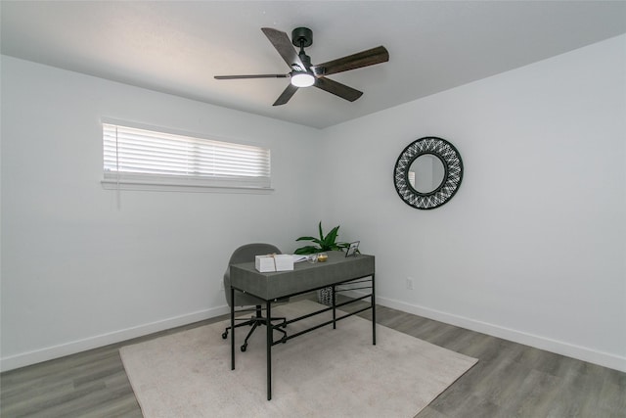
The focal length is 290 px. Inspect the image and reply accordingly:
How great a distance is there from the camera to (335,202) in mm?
4434

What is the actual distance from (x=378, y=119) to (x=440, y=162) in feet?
3.53

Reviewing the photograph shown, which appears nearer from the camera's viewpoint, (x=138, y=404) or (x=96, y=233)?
(x=138, y=404)

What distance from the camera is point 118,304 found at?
283 centimetres

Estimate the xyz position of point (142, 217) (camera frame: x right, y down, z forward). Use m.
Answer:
(-1.75, 0.09, 2.98)

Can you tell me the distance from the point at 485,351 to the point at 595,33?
8.62 ft

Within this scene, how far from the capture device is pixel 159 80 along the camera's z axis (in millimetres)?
2816

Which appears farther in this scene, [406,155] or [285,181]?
[285,181]

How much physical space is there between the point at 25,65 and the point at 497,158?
14.0 feet

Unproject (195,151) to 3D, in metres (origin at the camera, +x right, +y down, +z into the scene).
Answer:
(-1.37, -0.67, 3.37)

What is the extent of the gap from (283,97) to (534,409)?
2.81 meters

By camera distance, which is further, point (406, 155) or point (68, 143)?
point (406, 155)

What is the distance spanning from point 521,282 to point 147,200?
3.73 metres

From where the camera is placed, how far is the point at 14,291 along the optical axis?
2.37 metres

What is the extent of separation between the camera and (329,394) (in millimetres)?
1969

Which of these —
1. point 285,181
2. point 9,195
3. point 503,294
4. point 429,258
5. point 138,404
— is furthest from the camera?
point 285,181

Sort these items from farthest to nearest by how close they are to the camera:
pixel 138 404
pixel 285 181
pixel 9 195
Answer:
pixel 285 181 → pixel 9 195 → pixel 138 404

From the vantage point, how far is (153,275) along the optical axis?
3.04m

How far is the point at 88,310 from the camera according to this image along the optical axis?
268 centimetres

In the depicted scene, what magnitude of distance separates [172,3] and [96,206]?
1.96 metres

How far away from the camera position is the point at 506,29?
2.08 metres

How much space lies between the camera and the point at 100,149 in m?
2.75

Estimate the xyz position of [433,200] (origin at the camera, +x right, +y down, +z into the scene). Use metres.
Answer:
(1.35, -0.10, 3.25)
